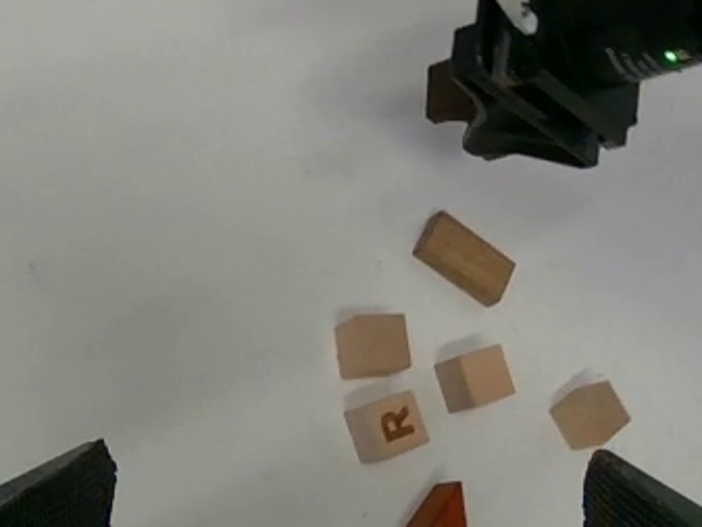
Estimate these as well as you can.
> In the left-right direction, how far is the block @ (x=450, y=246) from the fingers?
right by 0.047 m
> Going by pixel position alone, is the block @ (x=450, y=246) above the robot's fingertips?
yes
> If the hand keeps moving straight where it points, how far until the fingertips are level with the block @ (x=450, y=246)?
approx. 0.282 m
